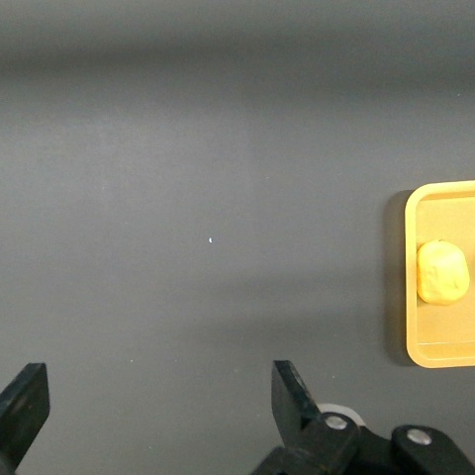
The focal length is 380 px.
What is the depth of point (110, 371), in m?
0.59
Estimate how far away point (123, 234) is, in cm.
56.7
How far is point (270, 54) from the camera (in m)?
0.53
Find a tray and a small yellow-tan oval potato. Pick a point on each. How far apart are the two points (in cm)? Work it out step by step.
Tray: at (457, 213), depth ≈ 54.6 cm
Small yellow-tan oval potato: at (442, 267), depth ≈ 50.6 cm
Difference across the image ≈ 9.0 cm
Depth difference = 54.6 - 50.6 = 4.0 cm
Straight-line distance = √(difference across the image² + depth difference²) = √(9.0² + 4.0²) = 9.8 cm
